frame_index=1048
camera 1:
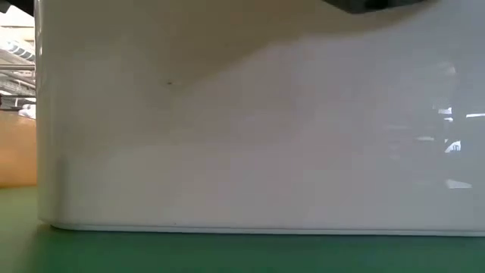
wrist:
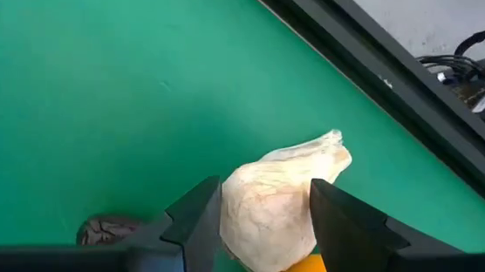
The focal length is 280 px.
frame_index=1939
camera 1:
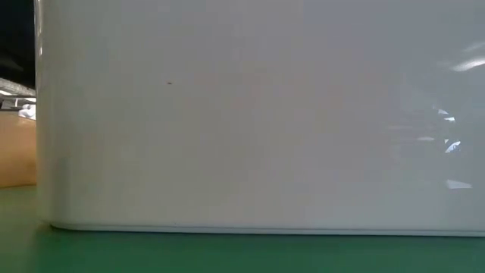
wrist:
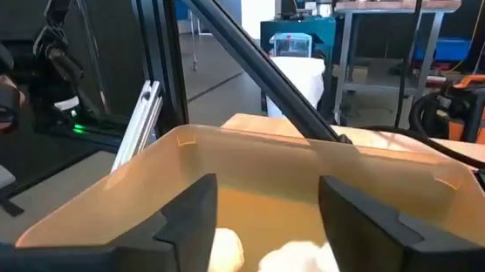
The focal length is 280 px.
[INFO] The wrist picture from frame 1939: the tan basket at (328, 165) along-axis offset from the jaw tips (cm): 13
